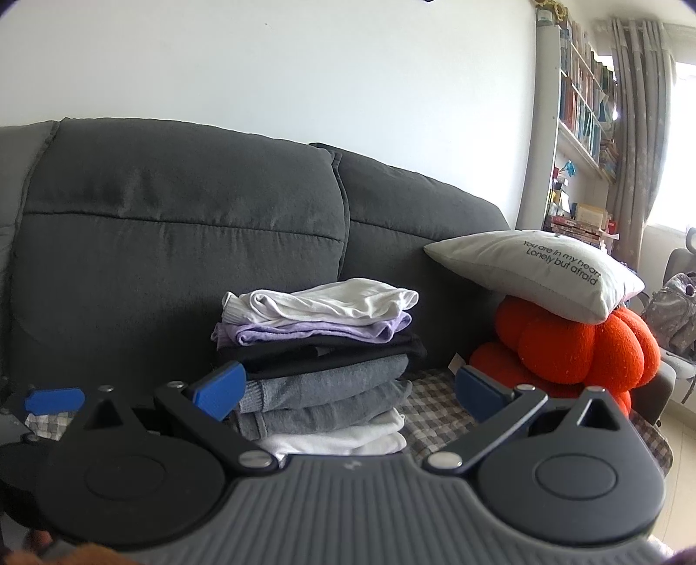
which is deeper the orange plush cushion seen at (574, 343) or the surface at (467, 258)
The surface at (467, 258).
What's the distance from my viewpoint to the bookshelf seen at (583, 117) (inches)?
43.7 in.
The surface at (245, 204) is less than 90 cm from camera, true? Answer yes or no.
Yes.
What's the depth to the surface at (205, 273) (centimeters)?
40.1 cm.
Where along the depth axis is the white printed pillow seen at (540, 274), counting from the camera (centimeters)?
43.1 cm.
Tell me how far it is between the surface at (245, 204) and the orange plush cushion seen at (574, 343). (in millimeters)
541 mm.
